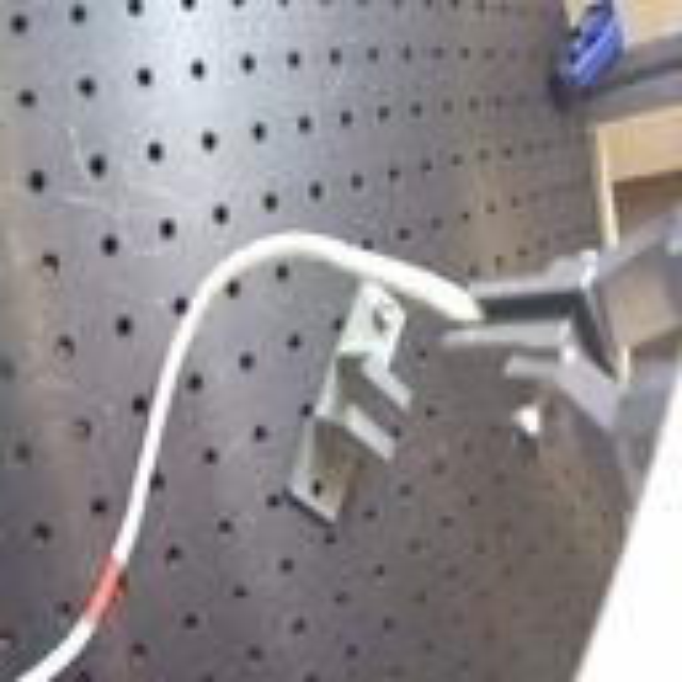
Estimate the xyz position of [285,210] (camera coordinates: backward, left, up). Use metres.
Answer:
(-0.250, 0.028, 0.046)

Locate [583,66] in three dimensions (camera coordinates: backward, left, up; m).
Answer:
(-0.365, -0.173, 0.153)

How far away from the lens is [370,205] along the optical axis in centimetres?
27.8

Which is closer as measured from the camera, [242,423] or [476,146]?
[242,423]

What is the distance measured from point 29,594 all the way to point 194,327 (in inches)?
4.06

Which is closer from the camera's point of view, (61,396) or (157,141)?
(61,396)

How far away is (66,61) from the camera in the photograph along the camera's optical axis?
19.2cm

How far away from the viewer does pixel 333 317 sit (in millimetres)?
266

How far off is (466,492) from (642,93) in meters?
0.267

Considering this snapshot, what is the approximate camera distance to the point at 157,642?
21.4 cm

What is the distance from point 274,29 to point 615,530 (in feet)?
1.291

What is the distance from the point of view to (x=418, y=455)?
0.297 meters

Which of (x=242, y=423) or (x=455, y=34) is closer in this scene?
(x=242, y=423)

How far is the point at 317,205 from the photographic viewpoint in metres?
0.260

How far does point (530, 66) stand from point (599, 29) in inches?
3.10

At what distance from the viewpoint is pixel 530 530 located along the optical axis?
35.6 centimetres

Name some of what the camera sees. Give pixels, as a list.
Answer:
- fixture (354,402)

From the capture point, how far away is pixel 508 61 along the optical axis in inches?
13.56
